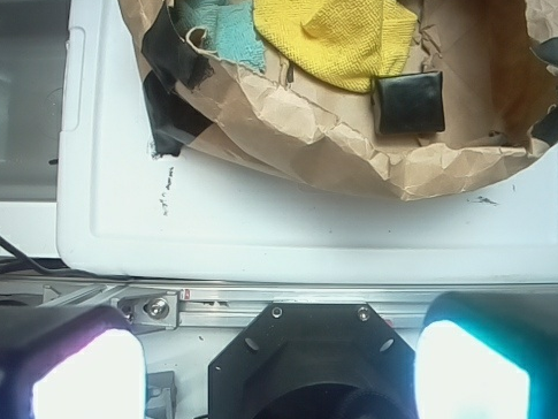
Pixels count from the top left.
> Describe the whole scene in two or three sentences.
A crumpled brown paper bag patched with black tape sits on a white surface, holding yellow and teal cloths. Below it, a metal rail runs across the view. Black gripper parts with brightly glowing areas fill the bottom edge.
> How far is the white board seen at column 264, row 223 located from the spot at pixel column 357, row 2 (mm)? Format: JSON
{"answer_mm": 160}
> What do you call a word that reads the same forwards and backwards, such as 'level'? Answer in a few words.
A palindrome
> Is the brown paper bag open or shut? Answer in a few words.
It is open
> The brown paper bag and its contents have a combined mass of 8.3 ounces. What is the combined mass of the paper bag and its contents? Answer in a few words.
8.3 ounces
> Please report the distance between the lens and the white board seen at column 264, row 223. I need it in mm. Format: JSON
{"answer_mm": 275}
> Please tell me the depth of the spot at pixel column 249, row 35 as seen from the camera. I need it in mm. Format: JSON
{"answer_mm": 272}
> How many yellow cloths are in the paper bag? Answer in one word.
One
